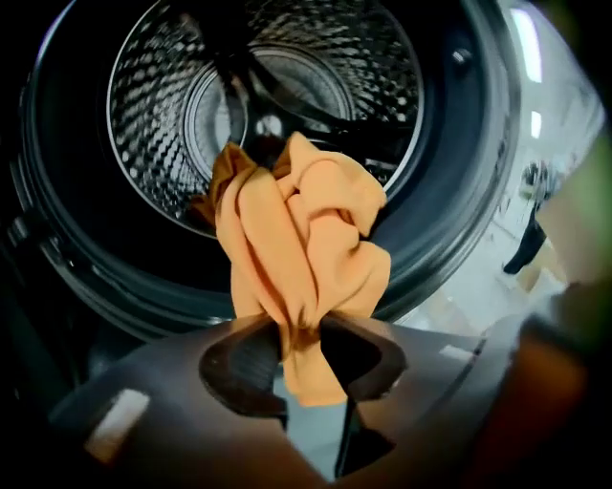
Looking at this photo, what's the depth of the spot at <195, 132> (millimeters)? 300
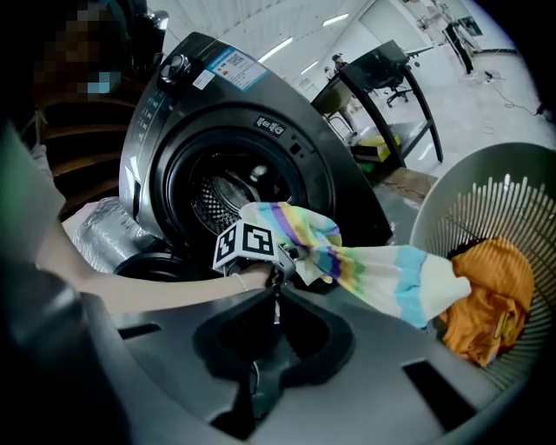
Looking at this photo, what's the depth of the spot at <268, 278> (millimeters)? 198
